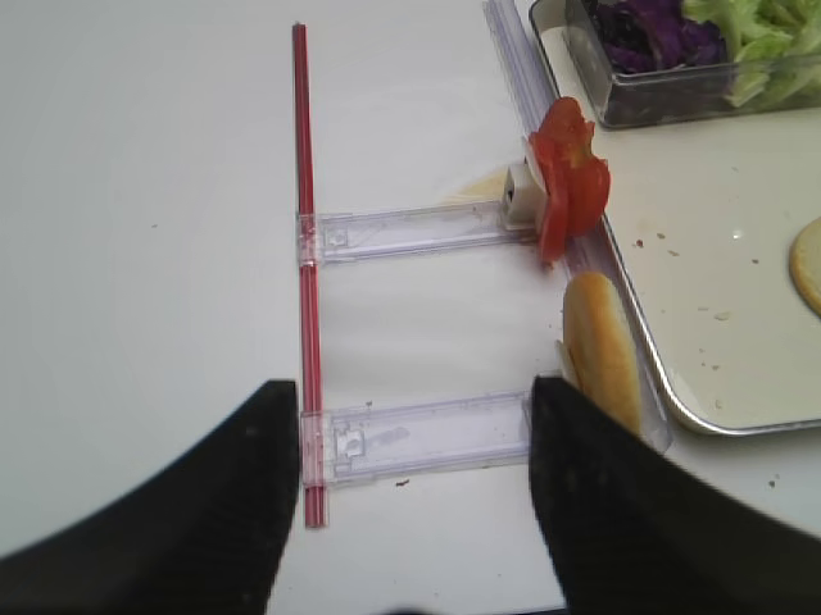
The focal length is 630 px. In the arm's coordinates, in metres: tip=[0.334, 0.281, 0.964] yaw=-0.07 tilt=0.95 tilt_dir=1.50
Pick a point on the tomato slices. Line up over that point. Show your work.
Tomato slices: pixel (567, 185)
Going straight down, the gripper lands at: (412, 581)
Gap right in the image ≈ 0.093 m
Gap up in the image ≈ 0.203 m
Image right, in the arm's axes = (cos(yaw), sin(yaw)) = (cos(-0.07), sin(-0.07)) = (0.998, -0.070)
Image up, in the arm's axes = (-sin(yaw), cos(yaw)) = (0.070, 0.998)
Move = gap right × image right + gap up × image up = 0.093 × (0.998, -0.070) + 0.203 × (0.070, 0.998) = (0.107, 0.196) m
Target = tip + move = (0.334, 0.281) + (0.107, 0.196) = (0.441, 0.477) m
Length of the move = √(0.107² + 0.196²) = 0.223 m
Lined up already (within 0.02 m)? 0.223 ≥ 0.02, so no
